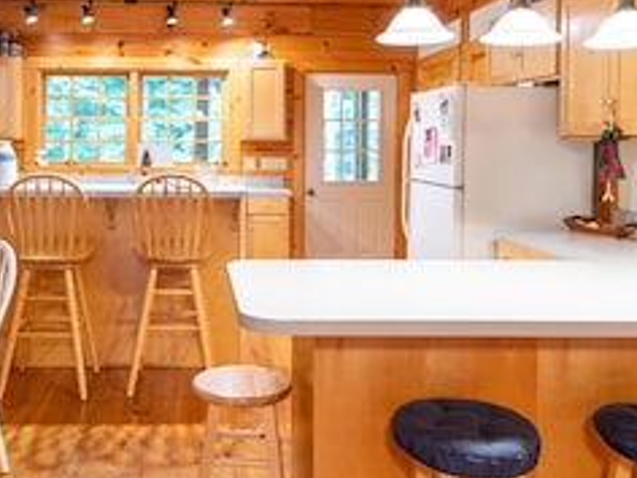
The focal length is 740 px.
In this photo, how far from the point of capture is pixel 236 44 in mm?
5968

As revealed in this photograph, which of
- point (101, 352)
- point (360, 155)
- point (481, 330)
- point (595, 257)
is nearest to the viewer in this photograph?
point (481, 330)

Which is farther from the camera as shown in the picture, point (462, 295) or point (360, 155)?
point (360, 155)

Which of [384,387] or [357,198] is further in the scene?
[357,198]

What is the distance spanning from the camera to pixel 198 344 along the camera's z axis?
4.13m

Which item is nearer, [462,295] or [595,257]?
[462,295]

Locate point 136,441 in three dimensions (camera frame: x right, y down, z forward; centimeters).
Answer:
(-78, 82, 314)

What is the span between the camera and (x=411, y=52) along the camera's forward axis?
246 inches

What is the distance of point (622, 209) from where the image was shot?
3561mm

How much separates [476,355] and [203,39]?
4541 millimetres

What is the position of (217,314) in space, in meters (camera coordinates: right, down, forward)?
(-0.58, 0.39, 4.12)

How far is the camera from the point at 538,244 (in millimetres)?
3132

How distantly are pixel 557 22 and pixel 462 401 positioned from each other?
2114 mm

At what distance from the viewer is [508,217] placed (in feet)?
11.8

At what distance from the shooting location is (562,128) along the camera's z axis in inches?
135

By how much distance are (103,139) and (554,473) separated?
4800mm

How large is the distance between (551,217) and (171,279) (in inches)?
76.4

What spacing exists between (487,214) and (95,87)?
3745mm

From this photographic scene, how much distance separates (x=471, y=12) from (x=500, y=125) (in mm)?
1849

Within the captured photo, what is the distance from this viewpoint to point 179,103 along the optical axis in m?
6.09

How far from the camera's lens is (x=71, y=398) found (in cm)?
358

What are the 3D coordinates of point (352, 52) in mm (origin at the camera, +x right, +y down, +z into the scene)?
(255, -1594, 6196)

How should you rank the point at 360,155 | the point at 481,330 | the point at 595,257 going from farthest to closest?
the point at 360,155
the point at 595,257
the point at 481,330
